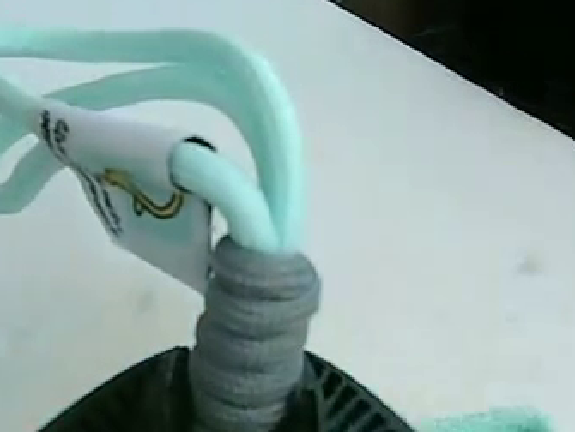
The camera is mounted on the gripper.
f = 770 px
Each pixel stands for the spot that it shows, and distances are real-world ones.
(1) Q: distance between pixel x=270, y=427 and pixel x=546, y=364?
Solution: approx. 32.8 centimetres
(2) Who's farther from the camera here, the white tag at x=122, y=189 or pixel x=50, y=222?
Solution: pixel x=50, y=222
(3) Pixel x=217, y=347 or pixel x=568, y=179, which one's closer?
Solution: pixel x=217, y=347
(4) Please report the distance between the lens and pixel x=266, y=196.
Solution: approx. 11.9 centimetres
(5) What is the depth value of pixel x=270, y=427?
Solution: approx. 12.1 centimetres
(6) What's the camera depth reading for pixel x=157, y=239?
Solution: approx. 12.9 centimetres
